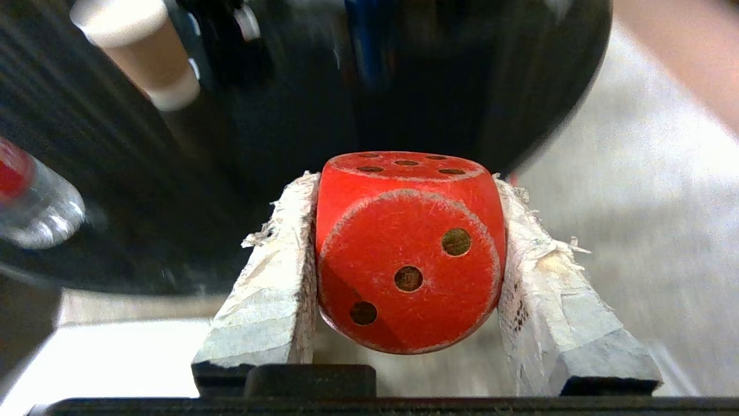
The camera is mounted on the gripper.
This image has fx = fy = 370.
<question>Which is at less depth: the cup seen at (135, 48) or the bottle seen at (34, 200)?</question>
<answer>bottle</answer>
